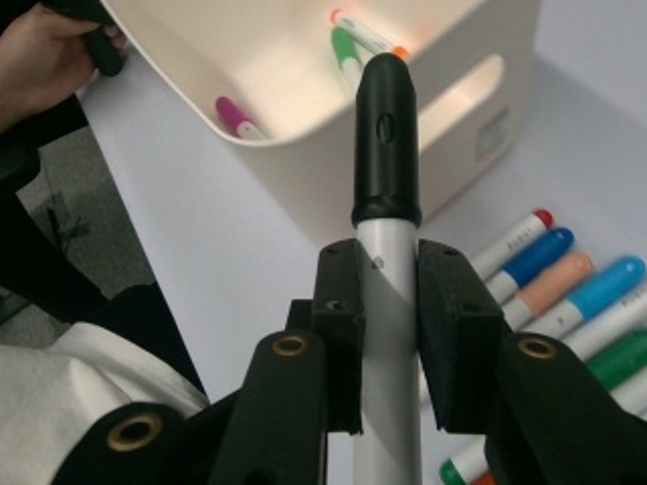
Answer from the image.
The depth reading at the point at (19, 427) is 33.5 centimeters.
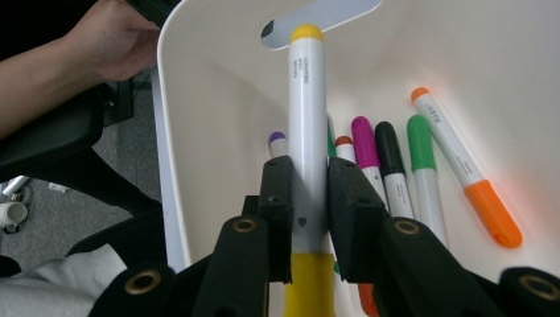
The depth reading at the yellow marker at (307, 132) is 9.9 centimeters.
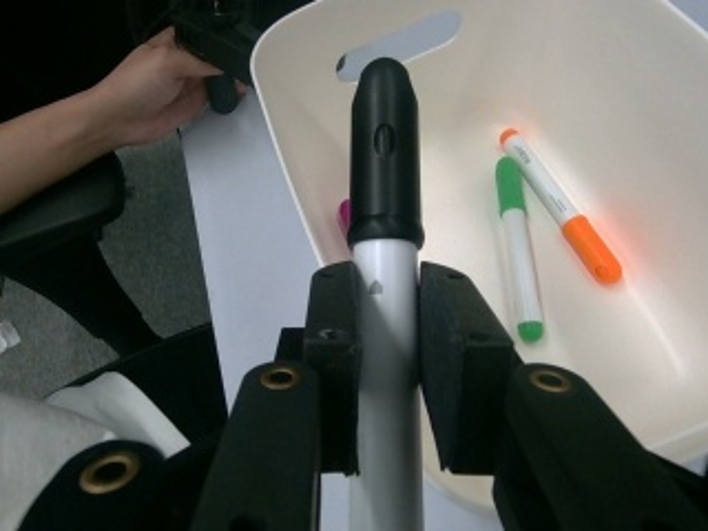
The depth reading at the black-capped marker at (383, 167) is 10.2 centimeters.
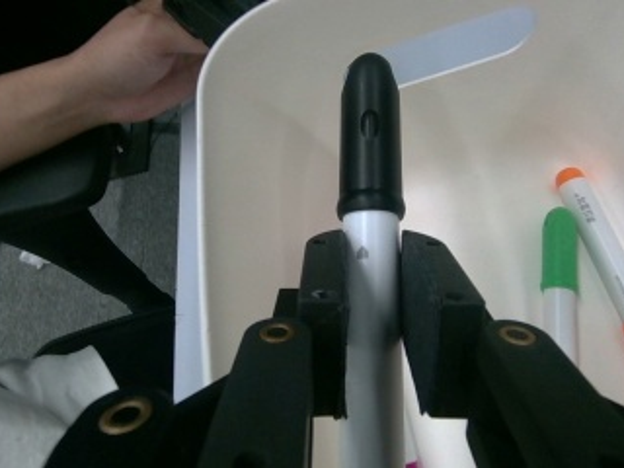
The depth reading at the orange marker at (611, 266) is 20.0 centimeters.
